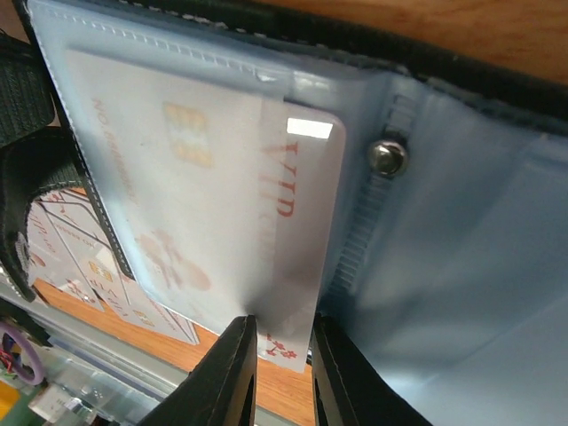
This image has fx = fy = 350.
In a mirror-image copy of this photo, is the snap stud to the left or right of the sleeved card @ (x=169, y=169)?
left
Is the list [the half-inserted card @ (x=306, y=204), the sleeved card @ (x=169, y=169)] already sorted by image x from largest to smallest, with x growing rightward?
yes
Suppose the planner flips the frame vertically. Which side, right or left, holds the snap stud?
right
